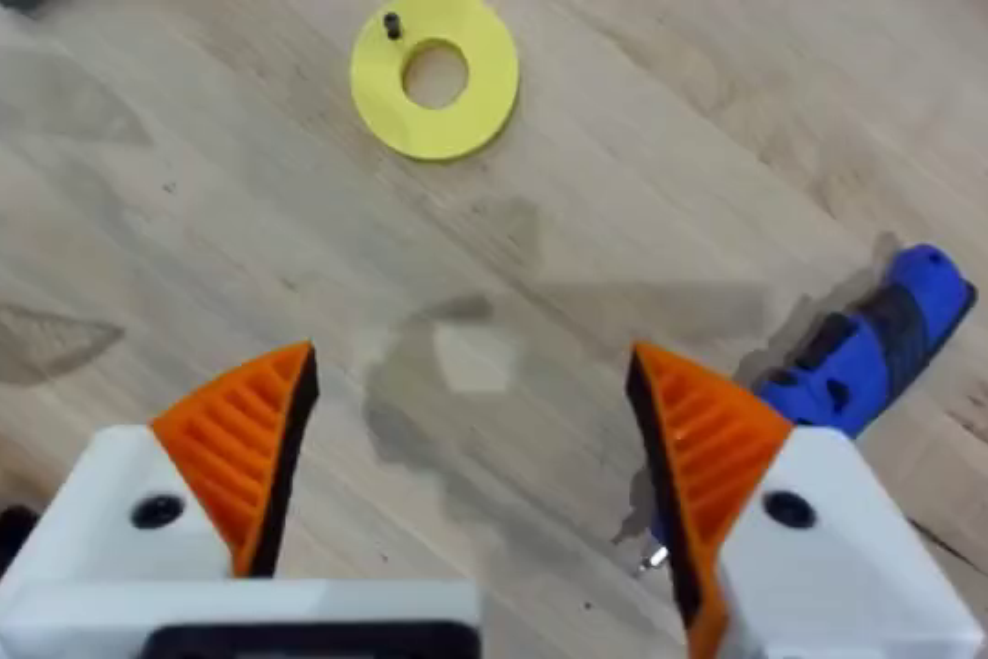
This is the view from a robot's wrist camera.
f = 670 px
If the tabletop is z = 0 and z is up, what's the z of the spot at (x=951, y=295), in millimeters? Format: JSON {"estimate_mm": 37}
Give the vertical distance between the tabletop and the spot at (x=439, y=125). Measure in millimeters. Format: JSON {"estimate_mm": 15}
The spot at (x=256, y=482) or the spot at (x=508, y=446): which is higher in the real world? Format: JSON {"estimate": "spot at (x=256, y=482)"}
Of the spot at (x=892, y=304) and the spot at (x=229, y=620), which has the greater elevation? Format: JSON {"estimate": "spot at (x=229, y=620)"}
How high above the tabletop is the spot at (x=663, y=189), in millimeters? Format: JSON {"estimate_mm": 0}
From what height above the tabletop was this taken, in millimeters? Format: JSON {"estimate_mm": 375}
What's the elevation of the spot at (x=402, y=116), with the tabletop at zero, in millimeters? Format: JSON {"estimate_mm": 15}
